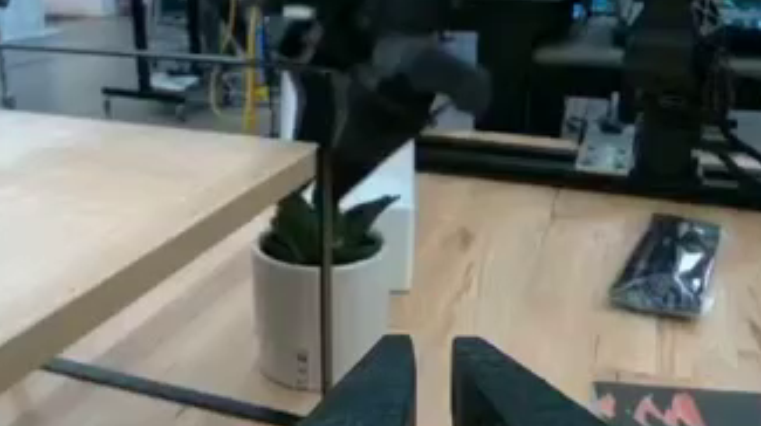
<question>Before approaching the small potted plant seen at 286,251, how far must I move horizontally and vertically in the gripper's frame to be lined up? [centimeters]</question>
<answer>left by 5.6; down by 9.1</answer>
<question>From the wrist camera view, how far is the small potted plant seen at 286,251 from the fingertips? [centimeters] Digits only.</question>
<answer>30.7</answer>
